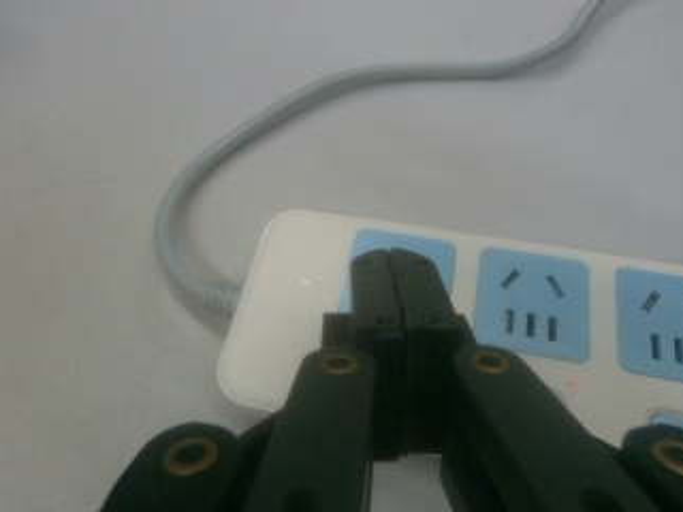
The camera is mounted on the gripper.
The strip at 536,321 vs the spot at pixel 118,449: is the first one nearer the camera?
Yep
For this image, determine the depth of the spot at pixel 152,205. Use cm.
Approx. 20.9cm
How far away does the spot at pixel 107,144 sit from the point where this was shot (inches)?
Approx. 9.0in
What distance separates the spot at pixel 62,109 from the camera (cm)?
Approx. 24.1cm
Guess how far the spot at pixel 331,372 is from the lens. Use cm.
Approx. 7.0cm
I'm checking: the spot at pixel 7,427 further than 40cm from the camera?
Nope
